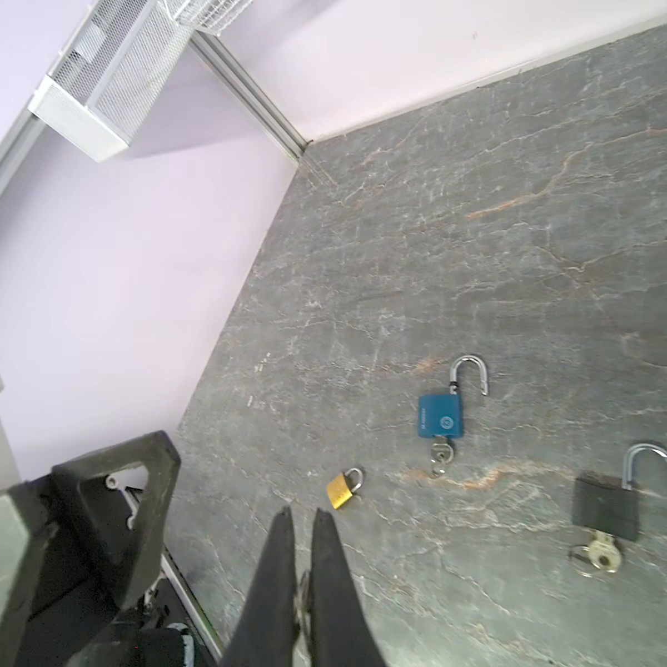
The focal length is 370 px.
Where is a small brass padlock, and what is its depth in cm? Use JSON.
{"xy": [339, 492], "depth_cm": 37.8}
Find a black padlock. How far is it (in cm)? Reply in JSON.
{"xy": [602, 503], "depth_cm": 24.1}
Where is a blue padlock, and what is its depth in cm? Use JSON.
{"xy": [439, 422], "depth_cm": 33.3}
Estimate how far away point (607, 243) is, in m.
0.313
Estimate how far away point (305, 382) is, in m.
0.488
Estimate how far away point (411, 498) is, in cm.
33.7
